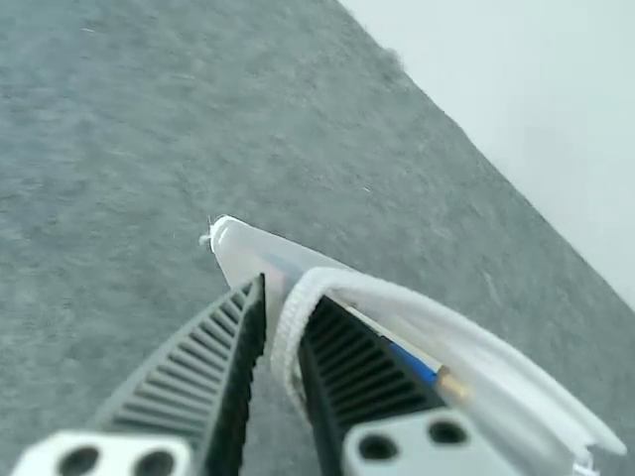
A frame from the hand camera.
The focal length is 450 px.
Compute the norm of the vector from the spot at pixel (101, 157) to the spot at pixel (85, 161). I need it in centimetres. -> 1.0 centimetres
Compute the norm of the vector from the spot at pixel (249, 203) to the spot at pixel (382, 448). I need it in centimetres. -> 27.3 centimetres
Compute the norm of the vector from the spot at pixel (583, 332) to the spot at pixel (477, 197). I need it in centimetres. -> 14.9 centimetres
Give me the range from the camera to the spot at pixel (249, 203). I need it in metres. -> 0.333 metres
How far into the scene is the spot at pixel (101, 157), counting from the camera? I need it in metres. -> 0.309 metres
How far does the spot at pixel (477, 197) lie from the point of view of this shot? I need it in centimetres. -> 40.9 centimetres
